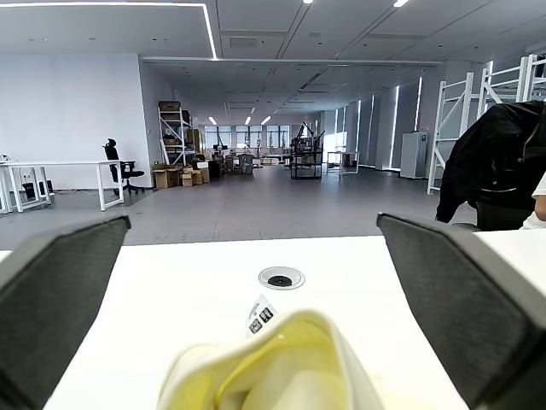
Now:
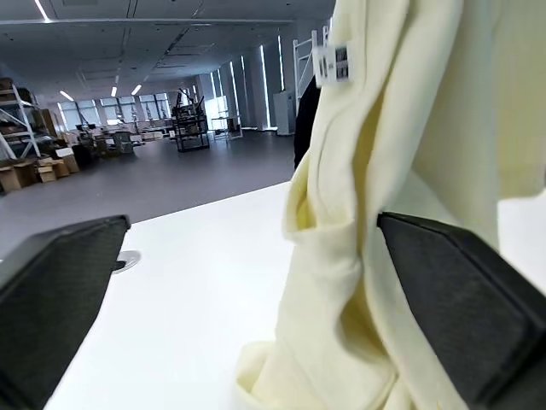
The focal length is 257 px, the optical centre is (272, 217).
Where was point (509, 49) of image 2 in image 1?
out of view
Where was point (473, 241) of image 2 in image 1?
on the gripper
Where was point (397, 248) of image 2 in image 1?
on the gripper
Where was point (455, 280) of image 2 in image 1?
on the gripper
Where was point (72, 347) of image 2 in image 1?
on the gripper
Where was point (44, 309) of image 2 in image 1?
on the gripper
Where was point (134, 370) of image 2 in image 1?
out of view
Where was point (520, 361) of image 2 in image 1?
on the gripper
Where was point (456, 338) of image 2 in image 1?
on the gripper
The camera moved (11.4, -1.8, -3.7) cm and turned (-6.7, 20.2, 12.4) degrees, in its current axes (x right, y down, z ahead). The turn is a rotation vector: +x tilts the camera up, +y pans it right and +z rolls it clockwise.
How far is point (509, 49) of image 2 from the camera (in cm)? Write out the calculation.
Same point in image 1: out of view, so can't triangulate
Depth by eye ≈ 9.9 cm
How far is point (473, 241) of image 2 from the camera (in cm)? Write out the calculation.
Same point in image 1: it moves with the camera, so can't triangulate
Depth by eye ≈ 6.1 cm
